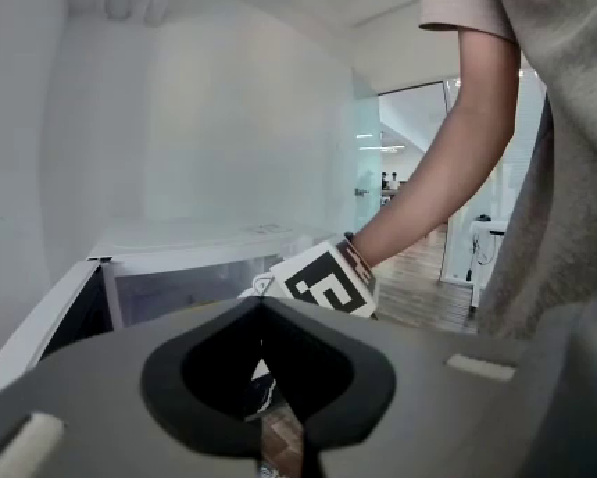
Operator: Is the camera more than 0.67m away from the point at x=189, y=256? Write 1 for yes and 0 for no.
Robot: 0
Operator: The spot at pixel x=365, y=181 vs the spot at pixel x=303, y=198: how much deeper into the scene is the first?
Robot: 0.64m
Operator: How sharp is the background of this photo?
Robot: Somewhat soft and low in detail
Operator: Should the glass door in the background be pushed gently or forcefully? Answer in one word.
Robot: Gently
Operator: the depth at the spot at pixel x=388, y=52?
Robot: 1.96m
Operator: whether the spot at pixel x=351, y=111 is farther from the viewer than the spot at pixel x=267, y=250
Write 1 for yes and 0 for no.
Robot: 1
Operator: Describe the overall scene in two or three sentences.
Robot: A black gripper is in the foreground of a bright indoor room with pale walls. A person in a grey shirt stands on the right, reaching an arm down toward a white piece with a black square marker on it, next to an open white compartment. Behind them, a glass door leads to another area with a wood-look floor.
